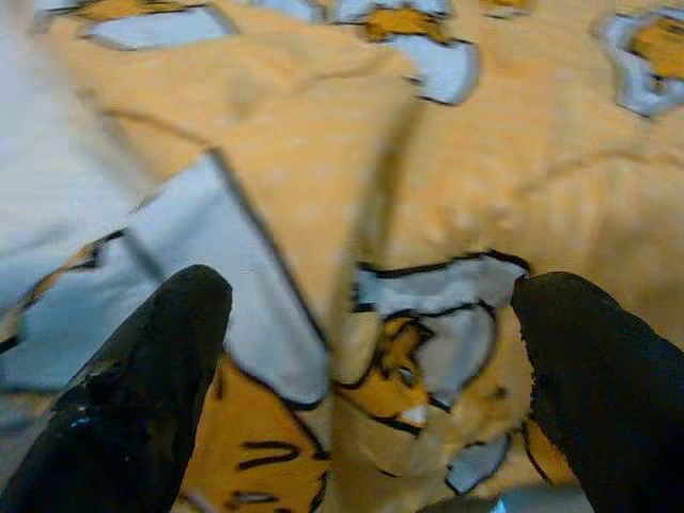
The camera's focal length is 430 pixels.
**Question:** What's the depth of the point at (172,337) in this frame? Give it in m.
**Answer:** ~0.074 metres

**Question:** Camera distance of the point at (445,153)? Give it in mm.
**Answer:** ~342 millimetres

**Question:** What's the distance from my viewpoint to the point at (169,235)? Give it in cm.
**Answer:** ~25.5 centimetres

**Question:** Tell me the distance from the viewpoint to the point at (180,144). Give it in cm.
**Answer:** ~29.4 centimetres

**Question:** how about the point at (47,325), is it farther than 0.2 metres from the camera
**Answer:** Yep

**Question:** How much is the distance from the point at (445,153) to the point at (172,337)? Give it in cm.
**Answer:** ~30.4 centimetres

